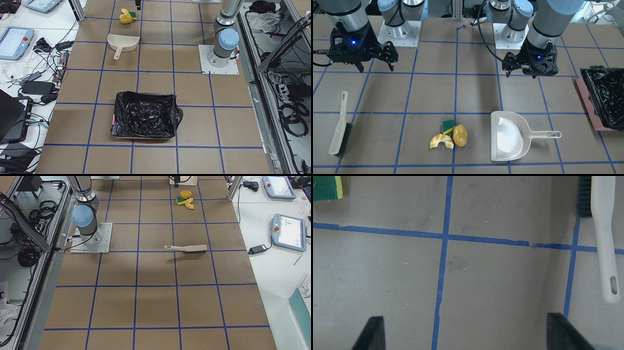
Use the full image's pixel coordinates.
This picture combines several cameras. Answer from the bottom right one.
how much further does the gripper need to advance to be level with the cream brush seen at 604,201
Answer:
about 28.5 cm
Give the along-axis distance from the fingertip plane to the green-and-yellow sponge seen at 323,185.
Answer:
about 28.5 cm
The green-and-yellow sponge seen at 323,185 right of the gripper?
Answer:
no
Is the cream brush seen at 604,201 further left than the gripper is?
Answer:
no
